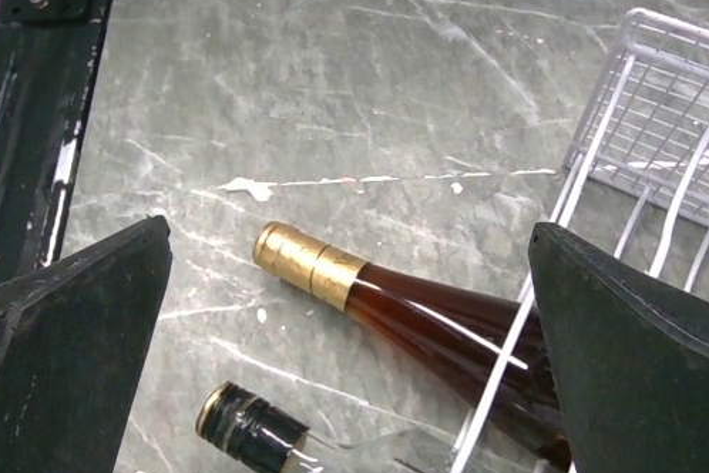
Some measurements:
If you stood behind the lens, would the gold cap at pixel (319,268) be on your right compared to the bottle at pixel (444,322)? no
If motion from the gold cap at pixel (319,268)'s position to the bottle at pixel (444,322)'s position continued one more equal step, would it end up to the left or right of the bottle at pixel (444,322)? right
